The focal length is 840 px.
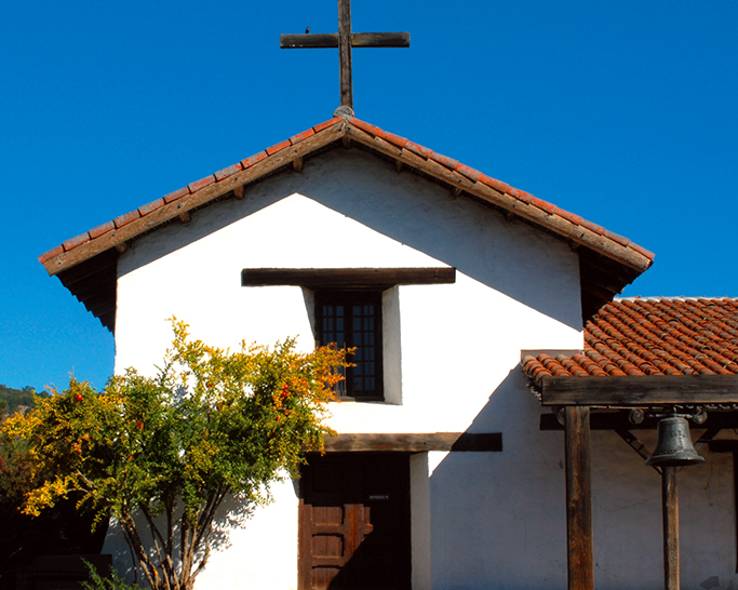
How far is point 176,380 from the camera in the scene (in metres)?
11.2

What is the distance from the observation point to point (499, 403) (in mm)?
11451

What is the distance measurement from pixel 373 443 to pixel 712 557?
4854 mm

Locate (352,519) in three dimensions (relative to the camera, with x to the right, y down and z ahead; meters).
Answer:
(-0.23, 3.15, 11.67)

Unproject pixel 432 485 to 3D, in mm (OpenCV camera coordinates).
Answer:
(856, 2561, 11187)

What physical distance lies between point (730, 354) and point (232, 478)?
6.65 m

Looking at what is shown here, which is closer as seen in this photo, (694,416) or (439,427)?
(694,416)

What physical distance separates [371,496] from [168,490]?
3114 mm

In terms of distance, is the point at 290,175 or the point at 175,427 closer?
the point at 175,427

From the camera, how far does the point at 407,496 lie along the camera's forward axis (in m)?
11.8

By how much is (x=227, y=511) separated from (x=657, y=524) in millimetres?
5789

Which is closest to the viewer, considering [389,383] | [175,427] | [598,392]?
[598,392]

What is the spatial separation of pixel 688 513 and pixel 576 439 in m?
4.51

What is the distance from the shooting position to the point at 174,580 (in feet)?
33.5

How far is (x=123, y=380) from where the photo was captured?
10.5 metres

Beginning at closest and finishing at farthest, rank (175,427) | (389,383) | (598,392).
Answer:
(598,392), (175,427), (389,383)

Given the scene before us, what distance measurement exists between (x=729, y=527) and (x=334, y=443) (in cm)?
552

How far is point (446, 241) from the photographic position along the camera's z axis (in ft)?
39.1

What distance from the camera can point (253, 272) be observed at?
38.3ft

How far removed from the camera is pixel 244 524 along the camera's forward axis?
11.0 meters

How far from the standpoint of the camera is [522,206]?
37.4ft

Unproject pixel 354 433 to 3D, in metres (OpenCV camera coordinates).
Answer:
(-0.19, 1.89, 11.37)

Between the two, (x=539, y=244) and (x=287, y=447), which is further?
(x=539, y=244)
